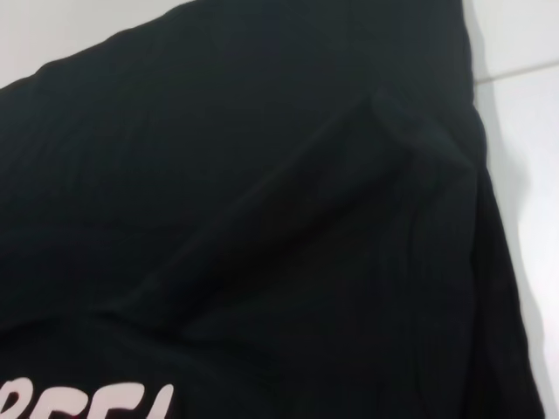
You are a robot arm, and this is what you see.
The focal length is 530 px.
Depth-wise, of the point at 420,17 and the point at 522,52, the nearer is the point at 522,52.
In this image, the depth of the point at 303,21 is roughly 16.1 inches.
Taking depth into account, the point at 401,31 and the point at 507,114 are 4.0 inches apart.
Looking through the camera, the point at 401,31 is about 13.8 inches away.
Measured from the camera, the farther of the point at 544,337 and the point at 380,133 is the point at 380,133.
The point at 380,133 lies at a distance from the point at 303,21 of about 6.0 inches.
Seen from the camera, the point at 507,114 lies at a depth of 11.3 inches.
